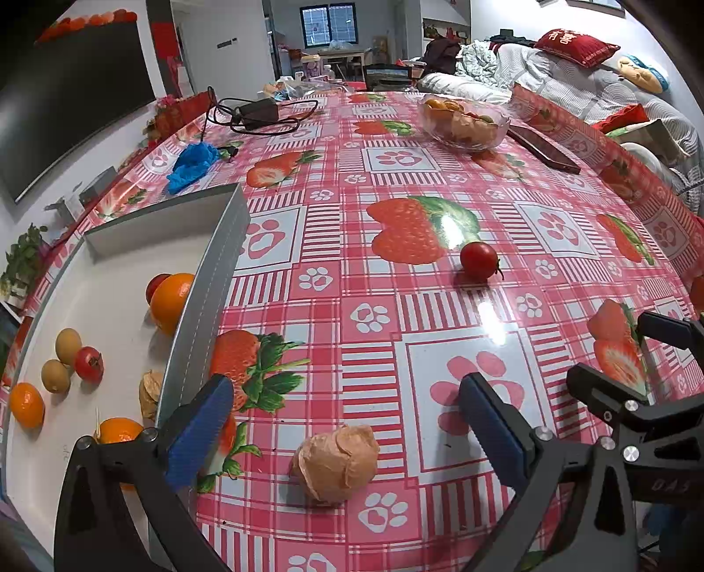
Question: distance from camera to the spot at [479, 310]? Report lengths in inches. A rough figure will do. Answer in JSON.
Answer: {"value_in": 5}

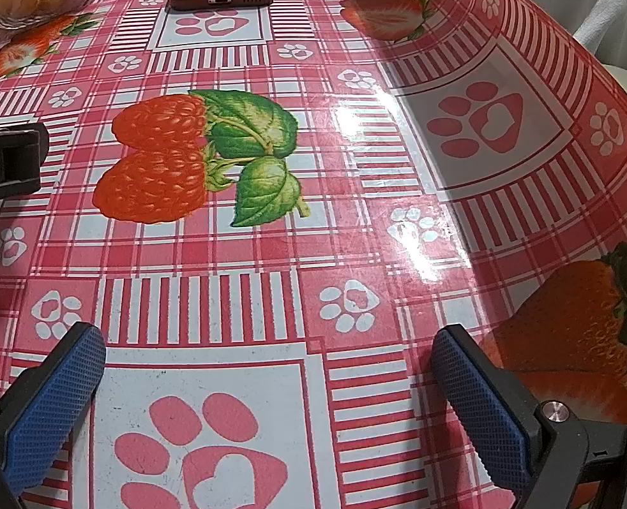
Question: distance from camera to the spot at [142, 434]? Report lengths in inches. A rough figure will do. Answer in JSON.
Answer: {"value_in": 4}

